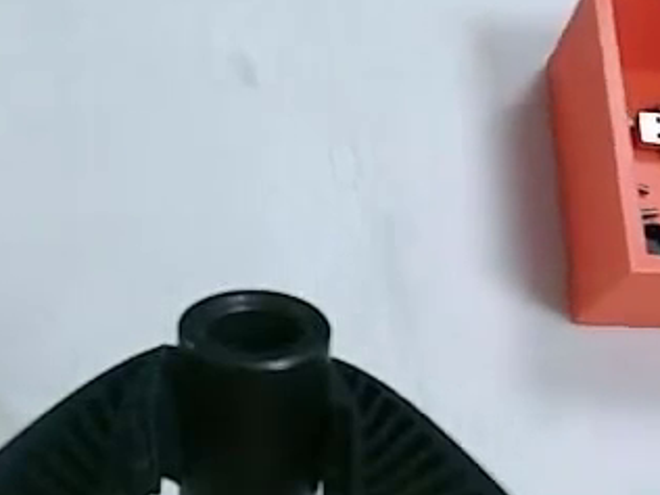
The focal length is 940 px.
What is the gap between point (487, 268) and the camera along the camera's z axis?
1.035ft

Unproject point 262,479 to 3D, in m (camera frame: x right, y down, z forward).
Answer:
(-0.009, 0.031, 0.125)

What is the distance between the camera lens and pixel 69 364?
293 mm

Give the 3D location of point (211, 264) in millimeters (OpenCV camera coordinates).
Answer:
(-39, 6, 308)

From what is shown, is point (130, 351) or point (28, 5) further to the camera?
point (28, 5)

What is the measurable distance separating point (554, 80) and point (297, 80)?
3.56 inches

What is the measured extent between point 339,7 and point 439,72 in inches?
1.77

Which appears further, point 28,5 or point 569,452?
point 28,5

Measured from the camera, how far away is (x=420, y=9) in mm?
351

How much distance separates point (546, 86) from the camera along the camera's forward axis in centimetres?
34.3

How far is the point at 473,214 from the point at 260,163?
0.07 metres

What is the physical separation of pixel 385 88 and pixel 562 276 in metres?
0.09

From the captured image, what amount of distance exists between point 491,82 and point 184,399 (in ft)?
0.81

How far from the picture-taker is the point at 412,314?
0.31 m

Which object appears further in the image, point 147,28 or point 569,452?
point 147,28

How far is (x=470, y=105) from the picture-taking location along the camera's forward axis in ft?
1.11

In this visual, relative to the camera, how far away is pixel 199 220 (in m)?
0.31

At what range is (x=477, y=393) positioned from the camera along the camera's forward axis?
29.9 centimetres

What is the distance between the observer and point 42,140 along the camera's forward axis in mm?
321

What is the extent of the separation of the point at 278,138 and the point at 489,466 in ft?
0.42

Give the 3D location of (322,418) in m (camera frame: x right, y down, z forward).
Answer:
(-0.001, 0.023, 0.126)
